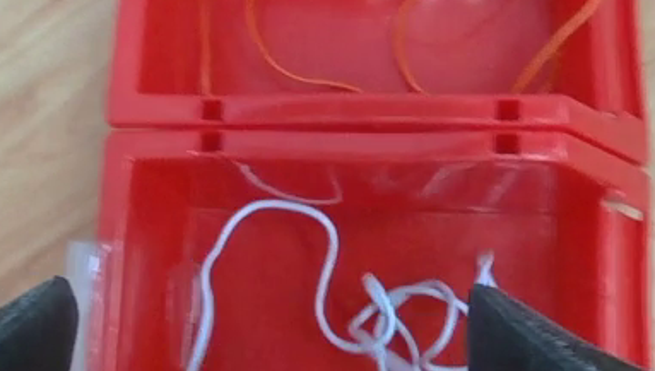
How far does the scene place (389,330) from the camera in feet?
0.914

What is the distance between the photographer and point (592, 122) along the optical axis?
9.21 inches

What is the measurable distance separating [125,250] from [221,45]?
124 millimetres

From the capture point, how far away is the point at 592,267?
0.250m

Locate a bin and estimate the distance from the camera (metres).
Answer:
(115, 226), 0.223 metres

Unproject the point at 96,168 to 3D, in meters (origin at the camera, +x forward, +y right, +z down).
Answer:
(0.311, -0.099, -0.007)

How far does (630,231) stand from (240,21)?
6.93 inches

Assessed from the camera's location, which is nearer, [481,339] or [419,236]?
[481,339]

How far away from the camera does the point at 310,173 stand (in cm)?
24.1

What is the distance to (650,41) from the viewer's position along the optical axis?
307mm

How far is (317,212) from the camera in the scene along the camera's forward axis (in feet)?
0.940

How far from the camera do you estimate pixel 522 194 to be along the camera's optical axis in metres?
0.257

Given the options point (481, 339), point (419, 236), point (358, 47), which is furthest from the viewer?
point (358, 47)

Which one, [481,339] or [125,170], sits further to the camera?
[125,170]

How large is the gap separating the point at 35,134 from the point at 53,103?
0.016 meters

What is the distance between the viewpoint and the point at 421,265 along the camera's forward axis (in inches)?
11.33

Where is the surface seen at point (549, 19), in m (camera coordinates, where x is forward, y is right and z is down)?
(0.312, 0.090, -0.068)

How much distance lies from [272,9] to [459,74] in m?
0.084
